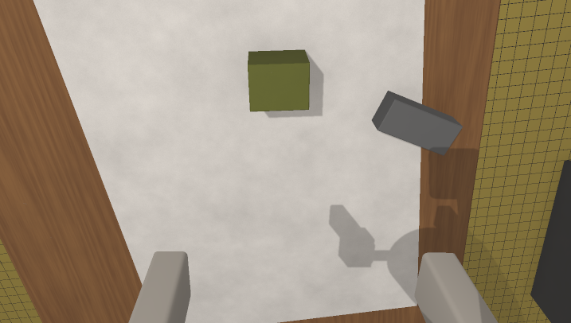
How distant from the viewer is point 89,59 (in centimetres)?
41.4

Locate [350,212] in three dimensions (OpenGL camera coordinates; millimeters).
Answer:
(75, -60, -512)

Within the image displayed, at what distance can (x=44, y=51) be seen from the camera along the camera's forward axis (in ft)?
1.339

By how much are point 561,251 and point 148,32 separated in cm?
165.8

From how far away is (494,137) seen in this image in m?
1.458

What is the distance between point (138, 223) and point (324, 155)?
9.00 inches

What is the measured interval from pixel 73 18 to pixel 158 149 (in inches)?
5.74

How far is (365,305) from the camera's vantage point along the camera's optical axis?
58.4 cm

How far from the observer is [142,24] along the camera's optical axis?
1.318 ft

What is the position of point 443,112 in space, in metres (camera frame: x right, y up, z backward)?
(0.164, 0.050, -0.460)

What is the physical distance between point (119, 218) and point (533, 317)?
1937 mm

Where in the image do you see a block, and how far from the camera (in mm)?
(279, 80), 383 mm

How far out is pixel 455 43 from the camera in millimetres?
427

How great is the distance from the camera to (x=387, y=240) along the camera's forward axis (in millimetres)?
534

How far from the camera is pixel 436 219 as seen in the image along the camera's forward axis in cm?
52.3
